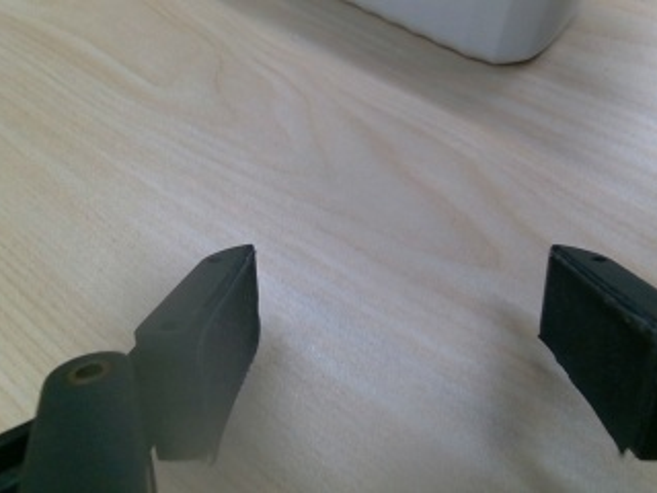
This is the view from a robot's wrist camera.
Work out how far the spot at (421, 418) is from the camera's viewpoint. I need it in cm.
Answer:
10.5 cm
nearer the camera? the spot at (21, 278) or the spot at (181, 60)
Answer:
the spot at (21, 278)
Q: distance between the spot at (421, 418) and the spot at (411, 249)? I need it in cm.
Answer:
4.6 cm
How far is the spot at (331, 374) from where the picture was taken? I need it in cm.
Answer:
11.2 cm
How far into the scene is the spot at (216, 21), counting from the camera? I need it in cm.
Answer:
18.1 cm
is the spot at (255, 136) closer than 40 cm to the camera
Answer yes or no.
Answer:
yes
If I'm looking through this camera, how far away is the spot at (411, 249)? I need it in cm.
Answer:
12.7 cm
